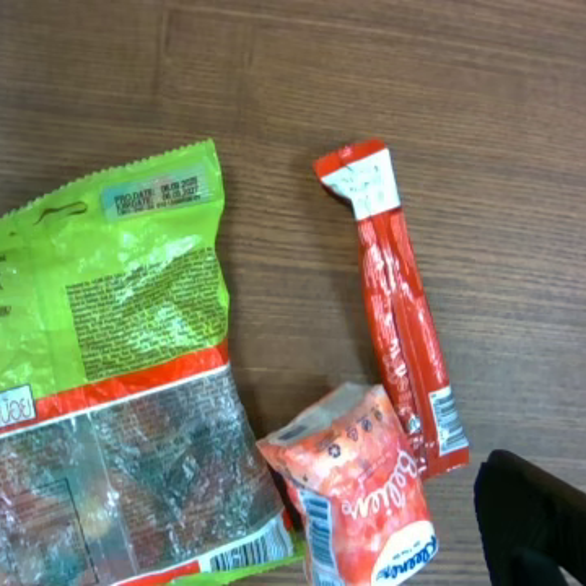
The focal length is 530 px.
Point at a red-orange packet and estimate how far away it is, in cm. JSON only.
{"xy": [354, 170], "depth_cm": 22.1}
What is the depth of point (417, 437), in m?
0.23
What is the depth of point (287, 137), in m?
0.23
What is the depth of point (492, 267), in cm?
24.8
